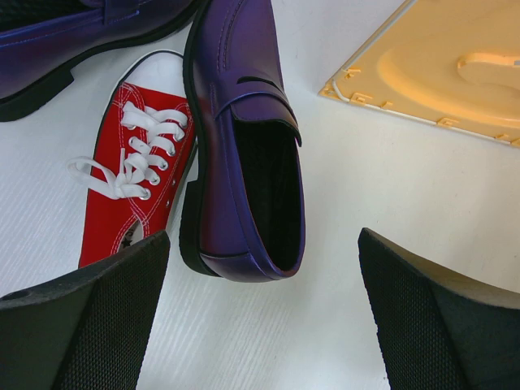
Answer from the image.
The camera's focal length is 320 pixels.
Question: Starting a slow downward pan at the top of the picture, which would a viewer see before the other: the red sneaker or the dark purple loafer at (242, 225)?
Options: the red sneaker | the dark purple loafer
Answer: the red sneaker

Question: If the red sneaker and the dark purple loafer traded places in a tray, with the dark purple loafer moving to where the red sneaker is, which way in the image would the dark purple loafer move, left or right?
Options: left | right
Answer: left

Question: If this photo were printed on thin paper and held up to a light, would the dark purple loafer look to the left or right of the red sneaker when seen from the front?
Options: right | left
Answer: right

